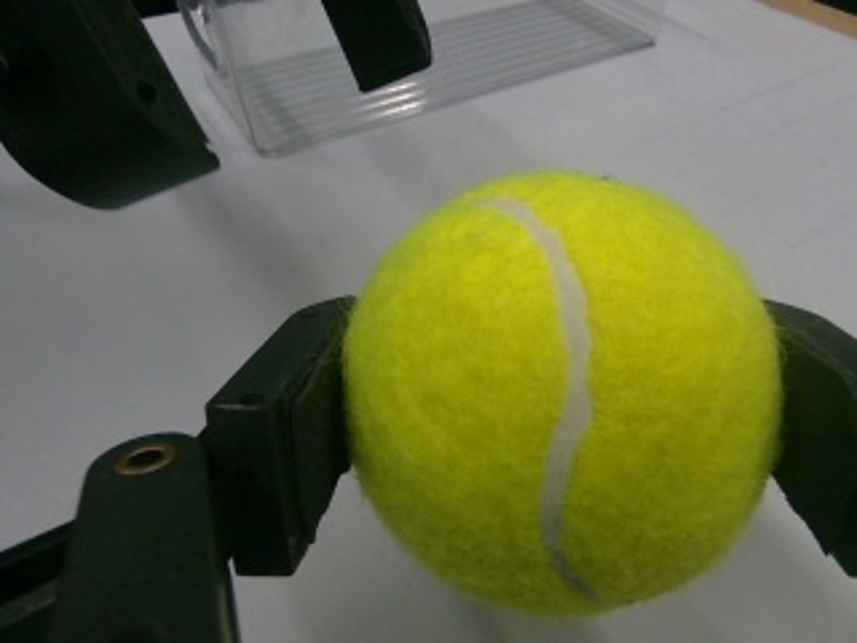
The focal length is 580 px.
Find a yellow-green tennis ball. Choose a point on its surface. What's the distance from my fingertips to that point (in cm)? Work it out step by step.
Where the fingertips would meet: pixel (548, 355), depth: about 11.2 cm
Yellow-green tennis ball: pixel (563, 349), depth: about 5.6 cm
Forward = object depth - fingertip depth = 5.6 - 11.2 = -5.6 cm
Right of the fingertips: about -0.3 cm
Down from the fingertips: about -0.4 cm
Straight-line distance = sqrt(forward^2 + right^2 + down^2) = sqrt((-5.6)^2 + (-0.3)^2 + (-0.4)^2) = 5.6 cm
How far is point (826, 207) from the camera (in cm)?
24.8
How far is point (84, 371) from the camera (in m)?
0.18
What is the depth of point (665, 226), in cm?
6.4
